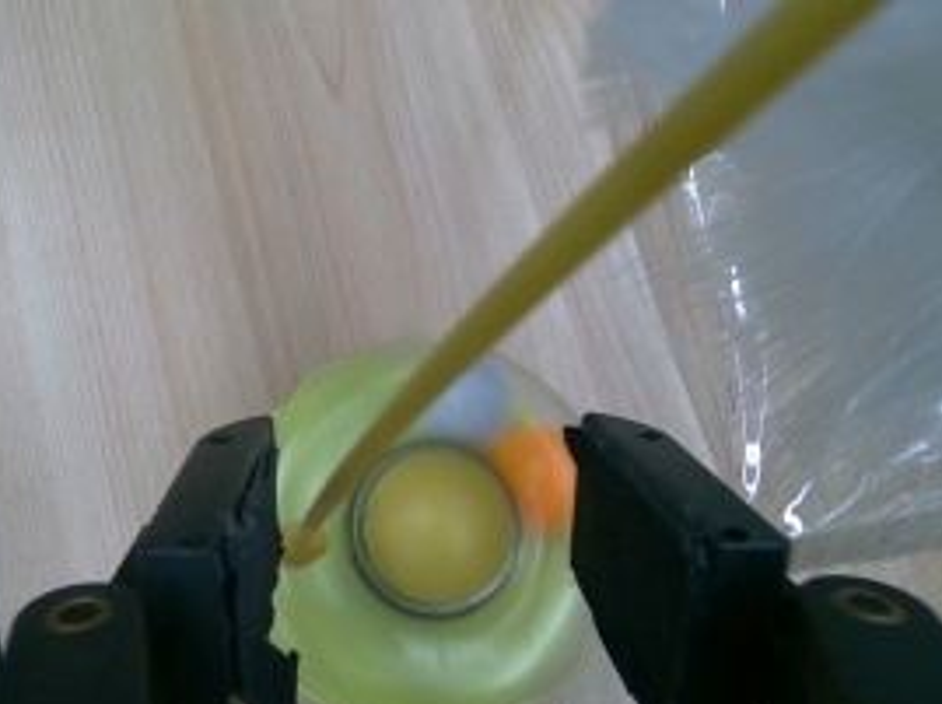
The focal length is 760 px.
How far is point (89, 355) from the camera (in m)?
0.211
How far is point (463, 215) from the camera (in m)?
0.230
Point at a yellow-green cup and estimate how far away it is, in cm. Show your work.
Pixel: (432, 586)
Endpoints: (435, 446), (435, 611)
Apparent span = 611 − 446 = 165 px
True span ≈ 3.4 cm
Depth = focal length × true span / apparent span = 760 × 3.4 / 165 = 15.7 cm
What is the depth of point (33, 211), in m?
0.216
